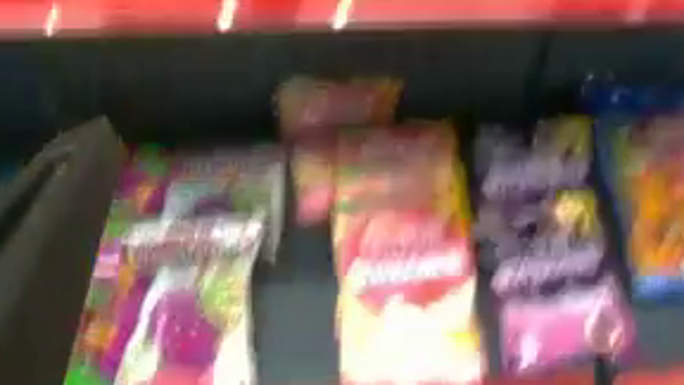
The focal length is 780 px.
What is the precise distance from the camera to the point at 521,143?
745mm

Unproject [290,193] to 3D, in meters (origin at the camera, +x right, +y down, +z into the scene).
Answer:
(-0.046, 0.002, 0.722)

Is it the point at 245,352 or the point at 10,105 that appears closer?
the point at 245,352

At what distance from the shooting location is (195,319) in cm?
61.1

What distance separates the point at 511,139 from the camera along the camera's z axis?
747mm

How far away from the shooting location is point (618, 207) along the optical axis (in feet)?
2.248

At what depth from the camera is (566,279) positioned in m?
0.653

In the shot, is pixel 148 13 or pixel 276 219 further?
pixel 276 219

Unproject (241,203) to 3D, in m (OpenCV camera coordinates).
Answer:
(-0.088, 0.010, 0.694)

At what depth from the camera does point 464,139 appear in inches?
30.02

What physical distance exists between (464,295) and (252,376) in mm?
179

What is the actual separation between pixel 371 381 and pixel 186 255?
179 mm

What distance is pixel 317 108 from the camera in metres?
0.748

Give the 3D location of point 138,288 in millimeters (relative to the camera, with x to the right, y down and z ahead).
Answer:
(-161, 77, 632)

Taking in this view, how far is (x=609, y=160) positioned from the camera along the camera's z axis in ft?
2.339

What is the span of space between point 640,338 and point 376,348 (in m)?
0.217

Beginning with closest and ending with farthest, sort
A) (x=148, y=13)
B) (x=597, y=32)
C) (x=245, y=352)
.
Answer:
(x=148, y=13) < (x=245, y=352) < (x=597, y=32)

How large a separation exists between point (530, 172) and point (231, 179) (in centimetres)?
27.4

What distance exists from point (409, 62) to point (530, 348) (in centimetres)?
28.5

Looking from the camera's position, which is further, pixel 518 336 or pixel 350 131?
pixel 350 131

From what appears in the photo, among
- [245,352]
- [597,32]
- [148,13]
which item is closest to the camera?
[148,13]

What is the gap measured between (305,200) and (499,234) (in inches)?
6.89

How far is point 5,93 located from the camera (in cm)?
72.9
